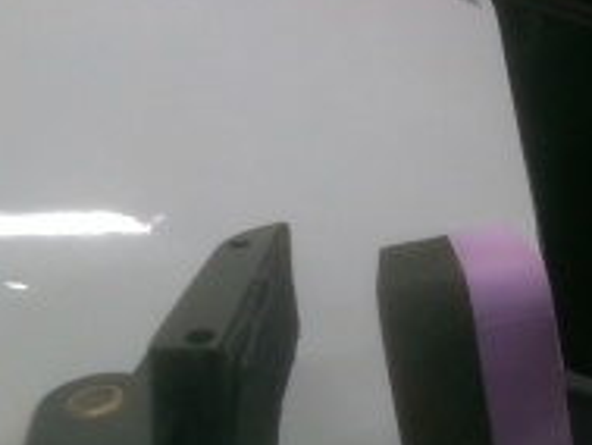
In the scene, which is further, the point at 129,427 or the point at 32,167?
the point at 32,167

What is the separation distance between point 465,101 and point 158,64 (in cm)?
16.7

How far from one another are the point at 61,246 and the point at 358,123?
0.428ft

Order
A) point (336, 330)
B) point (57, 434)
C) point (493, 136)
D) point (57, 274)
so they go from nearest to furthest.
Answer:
point (57, 434), point (57, 274), point (336, 330), point (493, 136)

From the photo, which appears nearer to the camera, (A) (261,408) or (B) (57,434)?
(B) (57,434)

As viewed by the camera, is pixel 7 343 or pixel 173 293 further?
pixel 173 293

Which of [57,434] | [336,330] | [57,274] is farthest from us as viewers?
[336,330]

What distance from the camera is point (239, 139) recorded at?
22.9cm

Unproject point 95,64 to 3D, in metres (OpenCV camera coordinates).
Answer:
(-0.056, -0.045, 0.202)

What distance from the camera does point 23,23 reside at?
192 millimetres

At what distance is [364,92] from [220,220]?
0.096 meters

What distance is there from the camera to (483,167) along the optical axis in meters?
0.323

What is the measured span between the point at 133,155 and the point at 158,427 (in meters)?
0.142

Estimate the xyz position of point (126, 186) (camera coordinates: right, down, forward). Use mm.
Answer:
(-47, -10, 198)

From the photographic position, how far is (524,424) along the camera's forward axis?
107mm

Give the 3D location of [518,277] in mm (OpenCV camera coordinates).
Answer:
(37, 9, 109)

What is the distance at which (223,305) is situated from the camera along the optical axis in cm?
8.3

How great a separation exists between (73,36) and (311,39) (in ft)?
0.313

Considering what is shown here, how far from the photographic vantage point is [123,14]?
8.38 inches

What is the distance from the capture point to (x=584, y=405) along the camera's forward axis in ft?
0.494

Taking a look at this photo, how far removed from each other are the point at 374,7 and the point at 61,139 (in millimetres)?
160

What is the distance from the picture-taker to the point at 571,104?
97.8 centimetres

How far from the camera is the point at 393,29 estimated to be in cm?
30.1
